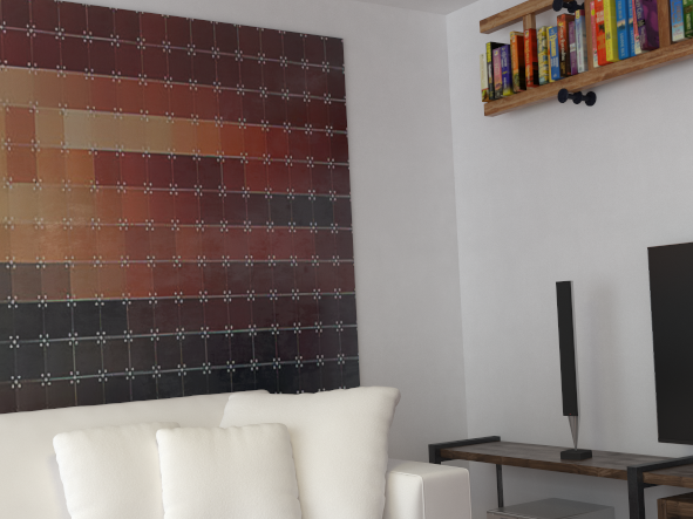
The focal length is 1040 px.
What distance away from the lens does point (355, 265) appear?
15.2 feet

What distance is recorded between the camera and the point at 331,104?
4.61 metres

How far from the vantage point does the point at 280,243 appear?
4409 mm

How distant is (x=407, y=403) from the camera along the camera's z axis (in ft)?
15.5

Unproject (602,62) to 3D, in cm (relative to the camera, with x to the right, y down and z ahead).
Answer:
(96, -74, 393)

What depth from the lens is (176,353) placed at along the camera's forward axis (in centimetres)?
411

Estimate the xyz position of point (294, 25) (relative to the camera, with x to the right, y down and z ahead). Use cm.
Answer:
(-22, -101, 455)

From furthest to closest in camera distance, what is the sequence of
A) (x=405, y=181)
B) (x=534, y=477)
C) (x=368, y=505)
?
(x=405, y=181) → (x=534, y=477) → (x=368, y=505)

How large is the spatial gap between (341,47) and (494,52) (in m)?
0.68

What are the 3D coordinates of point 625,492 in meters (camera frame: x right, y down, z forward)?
(1.10, 0.92, 4.06)

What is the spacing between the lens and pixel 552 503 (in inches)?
168

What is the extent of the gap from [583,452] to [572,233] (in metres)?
0.92

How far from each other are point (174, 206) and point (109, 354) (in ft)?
2.10

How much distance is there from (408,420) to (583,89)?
5.44ft

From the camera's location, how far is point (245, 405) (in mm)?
3328

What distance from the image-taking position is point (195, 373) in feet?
13.6

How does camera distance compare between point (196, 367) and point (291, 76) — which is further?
point (291, 76)

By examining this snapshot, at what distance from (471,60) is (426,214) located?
0.75m

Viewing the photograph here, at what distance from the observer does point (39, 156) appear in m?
3.89

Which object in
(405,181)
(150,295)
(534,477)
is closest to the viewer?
(150,295)

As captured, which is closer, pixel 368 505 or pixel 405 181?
pixel 368 505

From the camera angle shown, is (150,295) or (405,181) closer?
(150,295)

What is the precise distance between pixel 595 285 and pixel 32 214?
7.24 ft
